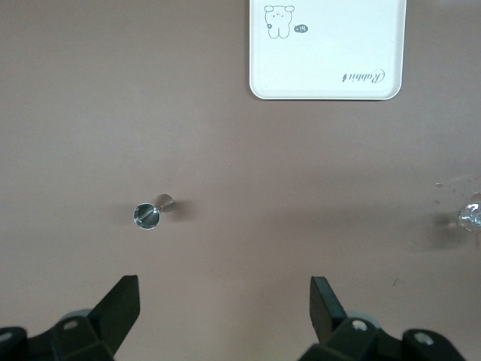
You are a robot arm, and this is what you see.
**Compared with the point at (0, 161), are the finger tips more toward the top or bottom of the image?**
bottom

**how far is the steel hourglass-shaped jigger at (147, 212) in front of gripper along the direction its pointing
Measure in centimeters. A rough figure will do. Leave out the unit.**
36

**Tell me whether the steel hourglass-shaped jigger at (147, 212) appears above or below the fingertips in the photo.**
above

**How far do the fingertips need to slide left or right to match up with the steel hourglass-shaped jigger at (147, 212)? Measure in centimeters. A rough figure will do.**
left: 16

